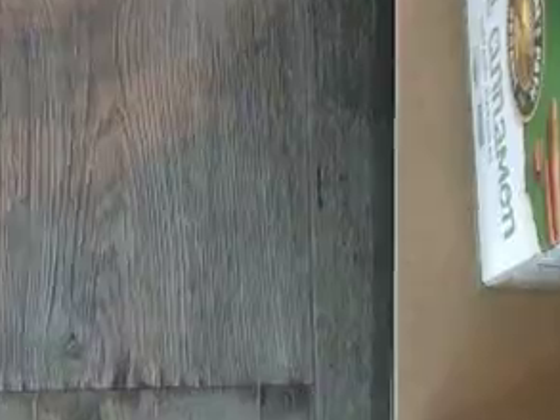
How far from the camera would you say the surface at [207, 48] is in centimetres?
roughly 50.4cm
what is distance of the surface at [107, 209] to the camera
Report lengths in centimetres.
roughly 48.8cm
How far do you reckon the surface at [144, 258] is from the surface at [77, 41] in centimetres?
roughly 10.0cm
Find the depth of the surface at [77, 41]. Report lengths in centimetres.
roughly 50.4cm
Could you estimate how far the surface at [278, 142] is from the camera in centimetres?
roughly 49.6cm
